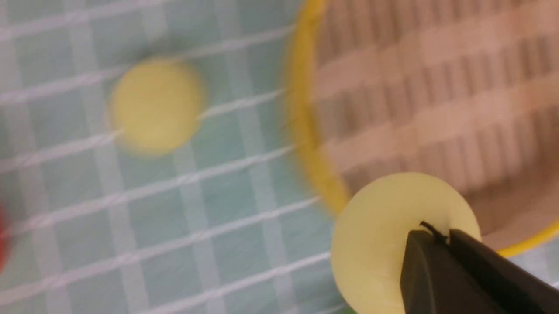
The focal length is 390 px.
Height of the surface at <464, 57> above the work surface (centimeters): 3
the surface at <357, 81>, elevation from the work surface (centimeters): 3
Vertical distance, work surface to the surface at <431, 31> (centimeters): 3
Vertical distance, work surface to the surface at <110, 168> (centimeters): 0
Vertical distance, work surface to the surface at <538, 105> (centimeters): 3
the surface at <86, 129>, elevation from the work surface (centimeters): 0
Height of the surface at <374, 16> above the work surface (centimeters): 3
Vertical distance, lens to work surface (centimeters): 28
